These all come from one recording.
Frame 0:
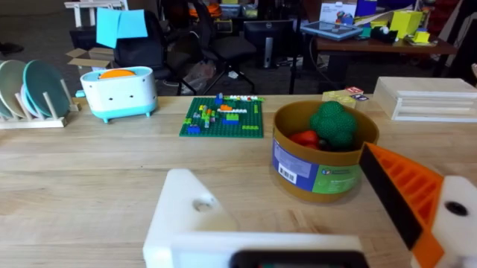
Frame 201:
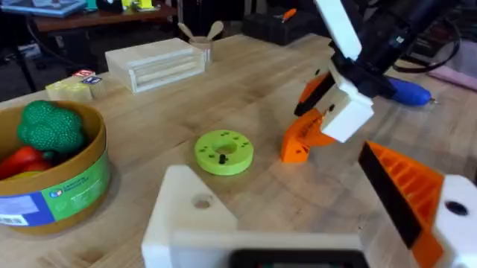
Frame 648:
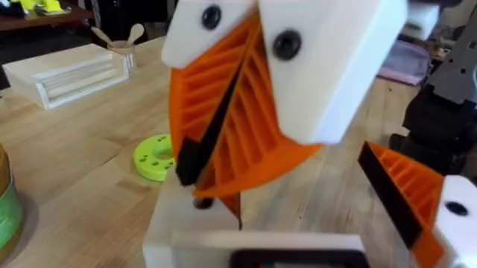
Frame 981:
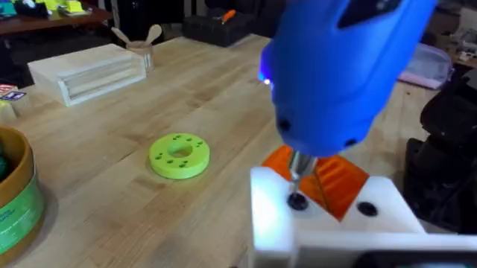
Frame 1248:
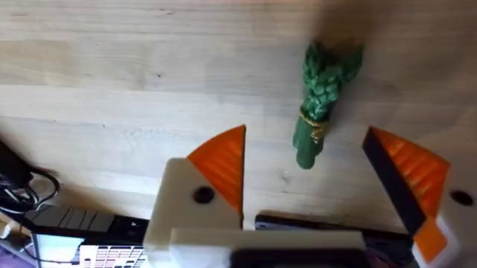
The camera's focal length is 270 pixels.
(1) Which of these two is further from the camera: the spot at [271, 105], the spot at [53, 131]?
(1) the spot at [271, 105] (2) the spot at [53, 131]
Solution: 2
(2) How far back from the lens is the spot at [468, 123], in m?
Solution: 0.2 metres
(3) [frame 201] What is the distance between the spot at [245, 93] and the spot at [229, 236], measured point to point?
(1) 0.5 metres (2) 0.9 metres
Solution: 1
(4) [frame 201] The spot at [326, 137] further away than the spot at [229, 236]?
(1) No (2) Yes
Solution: 2
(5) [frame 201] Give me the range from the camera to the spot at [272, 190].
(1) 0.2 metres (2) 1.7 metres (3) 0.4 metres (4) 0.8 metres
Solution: 3
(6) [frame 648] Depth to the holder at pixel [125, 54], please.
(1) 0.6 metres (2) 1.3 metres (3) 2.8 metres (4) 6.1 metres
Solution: 1
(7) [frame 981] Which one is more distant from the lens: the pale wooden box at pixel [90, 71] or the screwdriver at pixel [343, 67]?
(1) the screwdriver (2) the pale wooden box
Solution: 2
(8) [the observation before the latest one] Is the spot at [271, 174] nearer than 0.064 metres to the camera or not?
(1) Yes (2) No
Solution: 2
